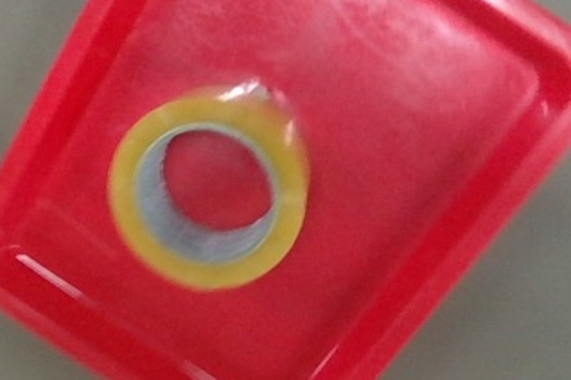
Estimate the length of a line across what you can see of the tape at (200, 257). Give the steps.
Actual span ≈ 11.4 cm
Edge pixels: (108, 189), (307, 189)
Span in the image = 307 - 108 = 199 px
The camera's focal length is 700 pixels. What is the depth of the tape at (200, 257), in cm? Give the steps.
Depth = focal length · actual span / span in the image = 700 · 11.4 / 199 = 40.1 cm
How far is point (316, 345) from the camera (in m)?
0.450
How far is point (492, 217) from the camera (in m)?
0.381
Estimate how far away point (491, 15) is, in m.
0.363
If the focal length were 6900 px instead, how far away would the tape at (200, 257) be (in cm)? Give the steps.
Depth = focal length · actual span / span in the image = 6900 · 11.4 / 199 = 395.3 cm
